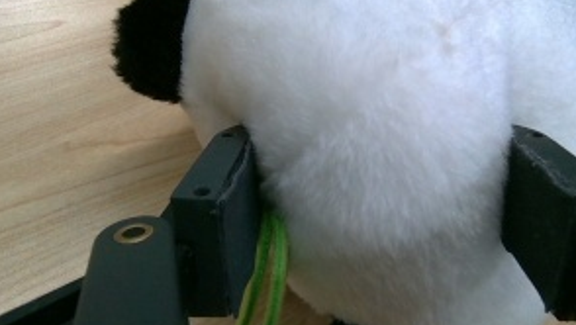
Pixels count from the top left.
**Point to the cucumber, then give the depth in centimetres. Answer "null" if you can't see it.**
null

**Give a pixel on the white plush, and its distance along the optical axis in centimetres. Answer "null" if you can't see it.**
379,157, 9.5 centimetres

